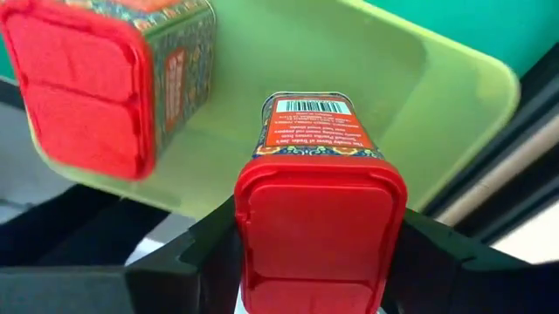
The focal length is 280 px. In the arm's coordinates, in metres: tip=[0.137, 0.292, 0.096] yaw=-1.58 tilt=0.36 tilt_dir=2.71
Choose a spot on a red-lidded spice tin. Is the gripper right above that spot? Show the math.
Red-lidded spice tin: at (319, 228)
Going straight down, the gripper lands at: (310, 207)
Gap right in the image ≈ 0.004 m
Gap up in the image ≈ 0.019 m (measured in the arm's xy plane; from this camera angle, the point appears below the landing spot)
Image right, in the arm's axes = (cos(yaw), sin(yaw)) = (cos(-1.58), sin(-1.58)) = (-0.009, -1.000)
Image up, in the arm's axes = (-sin(yaw), cos(yaw)) = (1.000, -0.009)
Move = gap right × image right + gap up × image up = 0.004 × (-0.009, -1.000) + 0.019 × (1.000, -0.009) = (0.019, -0.004) m
Target = tip + move = (0.137, 0.292) + (0.019, -0.004) = (0.156, 0.288) m
Length of the move = √(0.019² + (-0.004)²) = 0.019 m
Lined up (within 0.02 m)? 0.019 < 0.02, so yes
